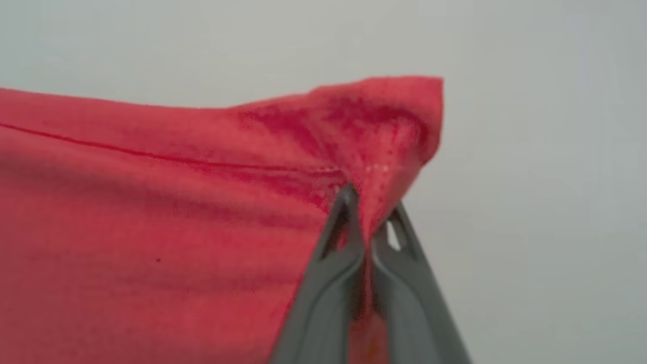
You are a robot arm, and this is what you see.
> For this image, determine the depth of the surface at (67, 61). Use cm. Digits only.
47.6
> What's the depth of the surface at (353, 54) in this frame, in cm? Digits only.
38.9
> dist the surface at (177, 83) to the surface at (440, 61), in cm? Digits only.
26.8
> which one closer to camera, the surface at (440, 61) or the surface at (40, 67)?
surface at (440, 61)
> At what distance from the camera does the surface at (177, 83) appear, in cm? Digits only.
44.5
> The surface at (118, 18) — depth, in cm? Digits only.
45.0
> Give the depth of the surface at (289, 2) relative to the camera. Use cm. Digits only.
41.0
